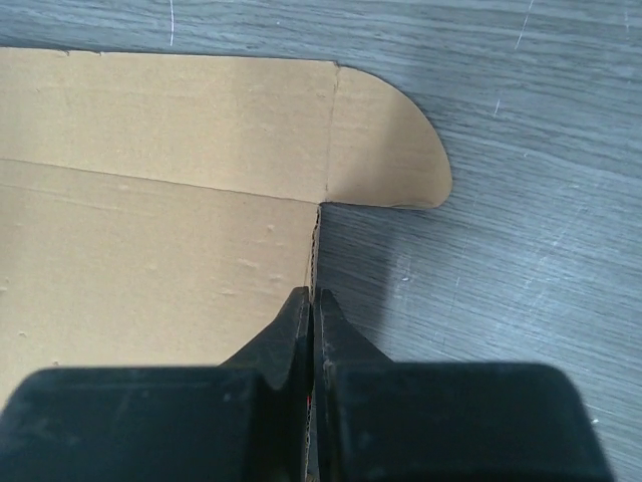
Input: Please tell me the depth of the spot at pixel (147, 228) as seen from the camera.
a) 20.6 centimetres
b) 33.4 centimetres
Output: a
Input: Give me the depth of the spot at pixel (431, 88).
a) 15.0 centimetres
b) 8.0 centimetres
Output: a
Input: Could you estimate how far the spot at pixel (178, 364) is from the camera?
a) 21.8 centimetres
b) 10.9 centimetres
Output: a
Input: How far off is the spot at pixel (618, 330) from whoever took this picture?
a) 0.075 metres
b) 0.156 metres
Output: b
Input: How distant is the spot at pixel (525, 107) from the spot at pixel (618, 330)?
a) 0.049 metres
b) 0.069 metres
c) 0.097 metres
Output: c
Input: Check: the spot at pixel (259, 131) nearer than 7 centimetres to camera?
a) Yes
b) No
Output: b
